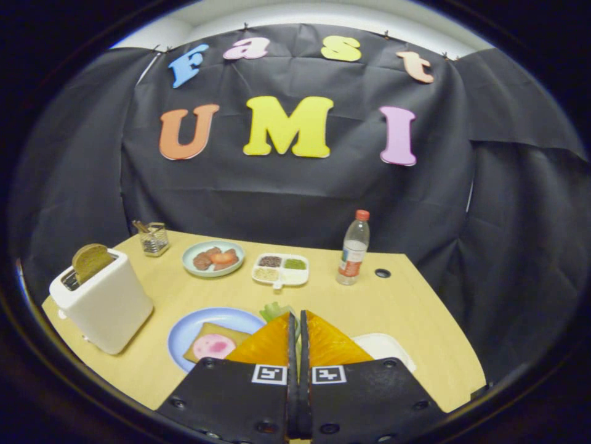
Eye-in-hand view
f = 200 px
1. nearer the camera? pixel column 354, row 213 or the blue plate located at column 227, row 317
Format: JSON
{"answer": "blue plate located at column 227, row 317"}
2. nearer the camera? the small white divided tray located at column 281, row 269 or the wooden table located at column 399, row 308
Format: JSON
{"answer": "wooden table"}
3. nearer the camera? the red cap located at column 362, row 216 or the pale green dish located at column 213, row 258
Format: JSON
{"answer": "red cap"}
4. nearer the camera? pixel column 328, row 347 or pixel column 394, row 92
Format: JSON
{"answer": "pixel column 328, row 347"}
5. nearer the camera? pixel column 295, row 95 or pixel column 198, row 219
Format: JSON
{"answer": "pixel column 295, row 95"}
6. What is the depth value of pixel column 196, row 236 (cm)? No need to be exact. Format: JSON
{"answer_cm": 78}
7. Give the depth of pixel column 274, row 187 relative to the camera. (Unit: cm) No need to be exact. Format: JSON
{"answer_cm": 82}
